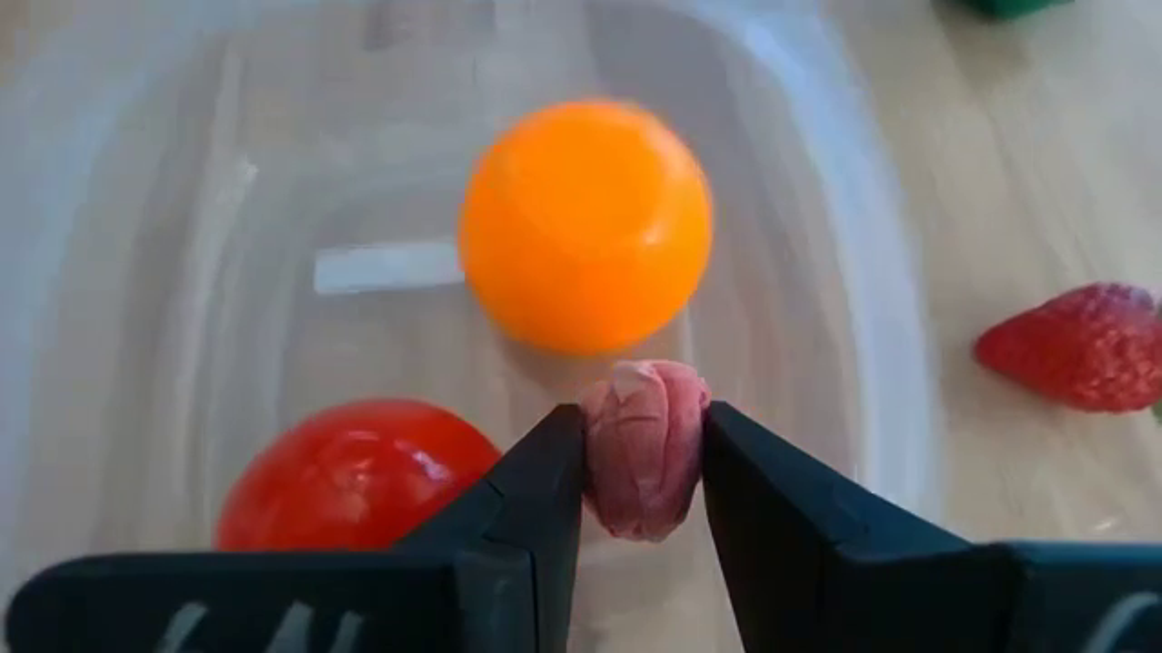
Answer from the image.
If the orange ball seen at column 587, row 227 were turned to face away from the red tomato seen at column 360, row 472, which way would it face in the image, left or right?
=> right
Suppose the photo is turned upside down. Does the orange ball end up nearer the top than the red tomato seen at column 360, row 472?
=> no
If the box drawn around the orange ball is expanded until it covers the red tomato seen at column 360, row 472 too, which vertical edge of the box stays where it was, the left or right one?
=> right
